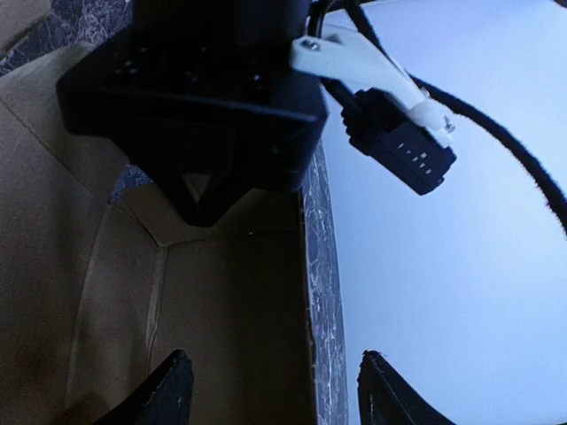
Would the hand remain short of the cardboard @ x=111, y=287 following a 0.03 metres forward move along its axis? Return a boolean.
true
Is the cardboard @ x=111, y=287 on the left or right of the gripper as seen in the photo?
left
